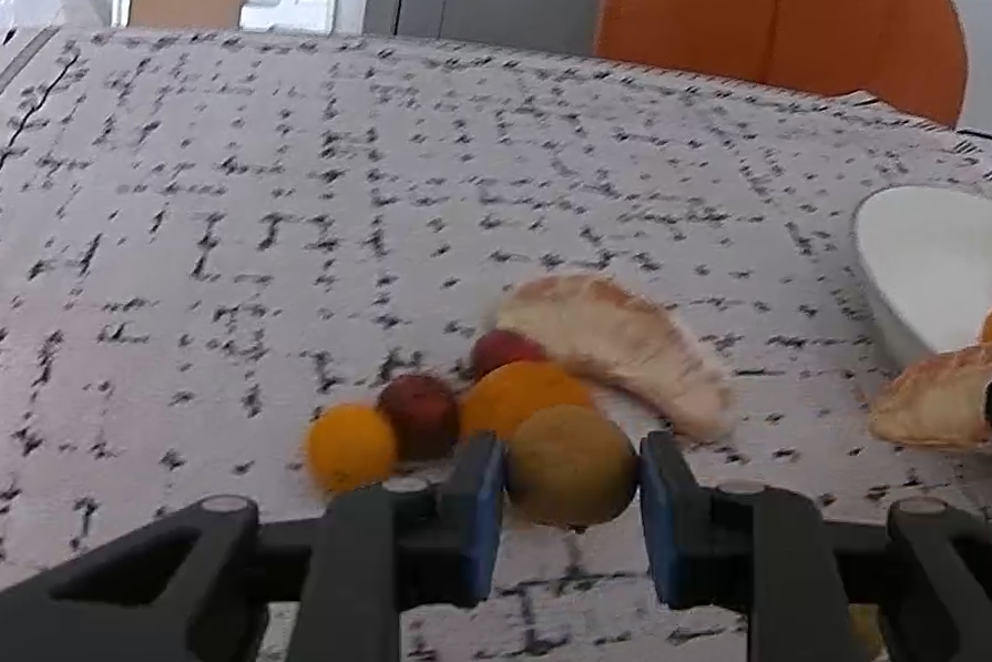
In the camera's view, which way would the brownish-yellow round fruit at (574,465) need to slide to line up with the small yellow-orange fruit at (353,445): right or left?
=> left
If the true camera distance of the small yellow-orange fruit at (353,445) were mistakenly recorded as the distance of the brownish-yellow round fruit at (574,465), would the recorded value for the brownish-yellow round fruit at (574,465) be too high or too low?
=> too high
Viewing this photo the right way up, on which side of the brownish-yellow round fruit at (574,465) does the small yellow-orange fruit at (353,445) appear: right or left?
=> left
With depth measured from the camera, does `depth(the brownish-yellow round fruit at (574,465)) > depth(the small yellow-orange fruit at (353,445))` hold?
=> no
